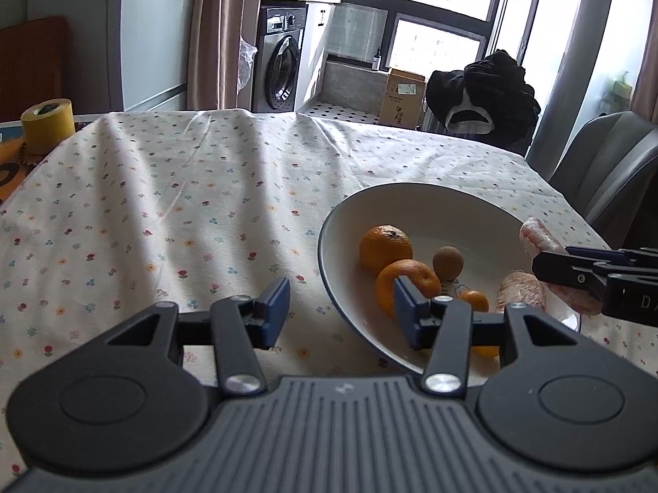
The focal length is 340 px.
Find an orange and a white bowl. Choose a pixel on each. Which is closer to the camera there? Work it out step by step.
Orange: at (383, 245), depth: about 23.8 cm
White bowl: at (437, 216), depth: about 30.5 cm
Depths: 23.8 < 30.5
Answer: orange
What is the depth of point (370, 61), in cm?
276.7
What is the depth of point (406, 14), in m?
2.448
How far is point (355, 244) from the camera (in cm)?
25.4
